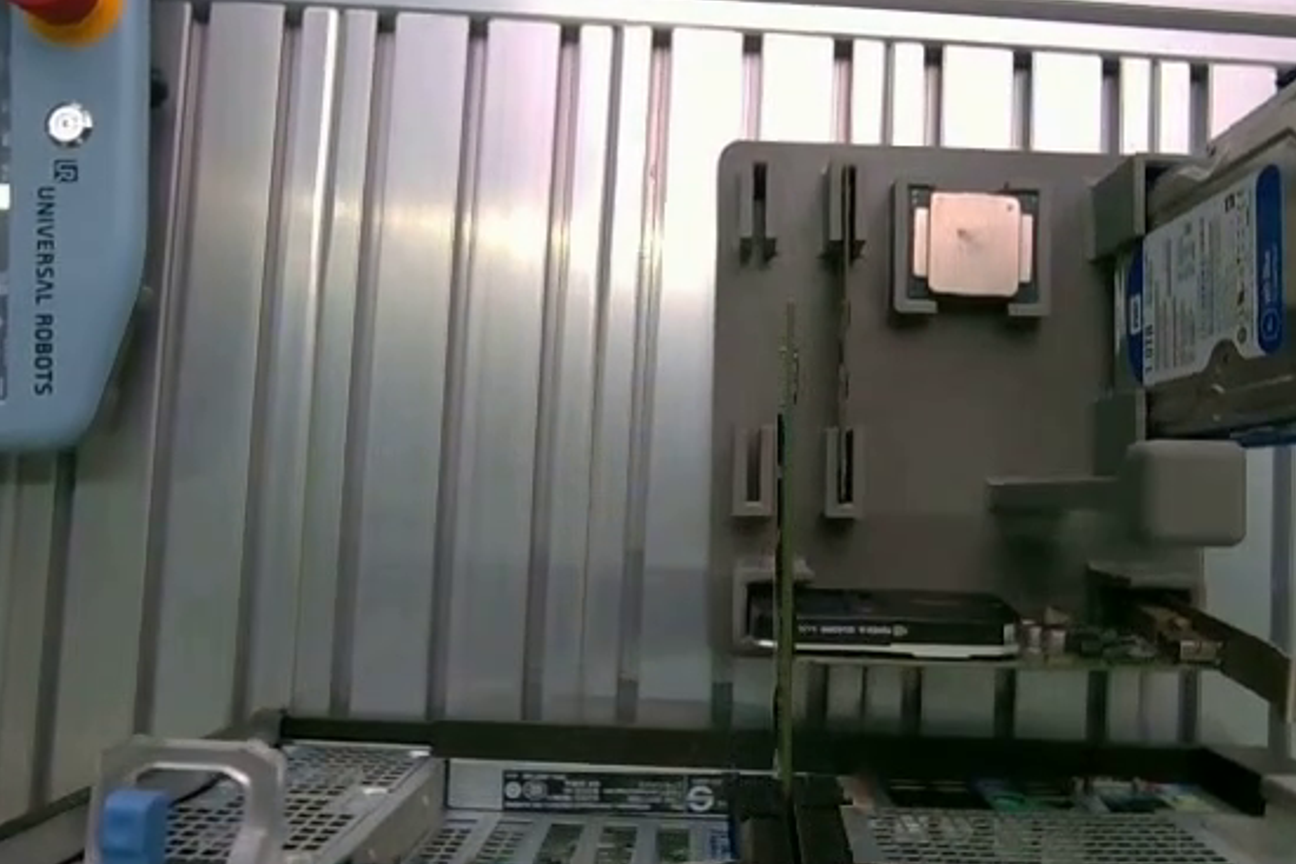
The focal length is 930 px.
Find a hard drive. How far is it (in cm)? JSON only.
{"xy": [1271, 288], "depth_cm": 28.1}
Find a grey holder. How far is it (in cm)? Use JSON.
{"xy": [255, 860], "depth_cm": 24.1}
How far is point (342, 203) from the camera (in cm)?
39.3
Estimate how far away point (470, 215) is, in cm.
39.5
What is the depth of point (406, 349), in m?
0.390
